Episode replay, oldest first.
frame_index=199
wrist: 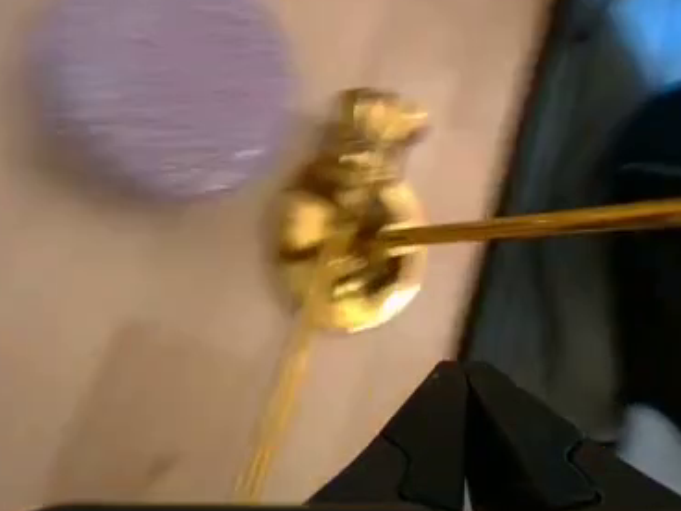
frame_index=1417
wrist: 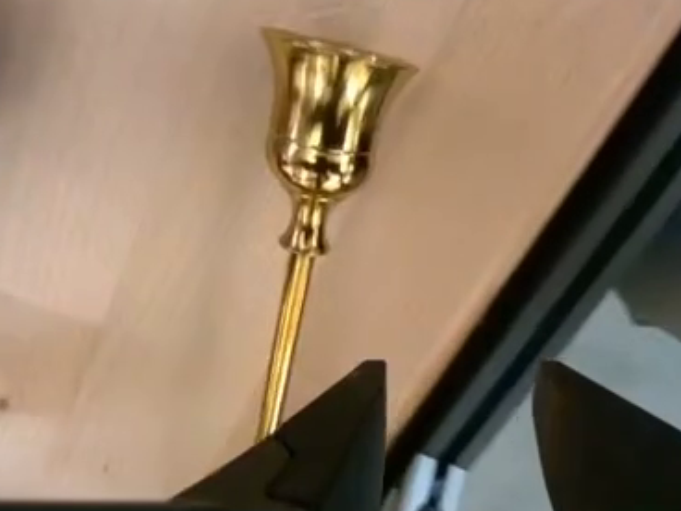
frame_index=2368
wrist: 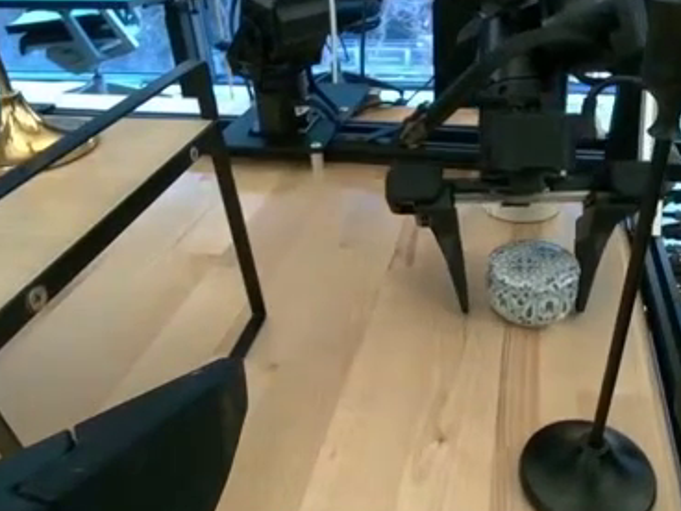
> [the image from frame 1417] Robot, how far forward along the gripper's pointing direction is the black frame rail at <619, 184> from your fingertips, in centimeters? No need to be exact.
7cm.
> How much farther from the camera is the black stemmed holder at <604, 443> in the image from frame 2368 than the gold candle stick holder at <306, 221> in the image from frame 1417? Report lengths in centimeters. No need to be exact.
16cm.
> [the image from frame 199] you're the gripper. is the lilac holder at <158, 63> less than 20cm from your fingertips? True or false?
True.
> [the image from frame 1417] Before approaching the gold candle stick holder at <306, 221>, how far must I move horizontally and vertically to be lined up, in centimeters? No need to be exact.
Left 3cm, up 2cm.
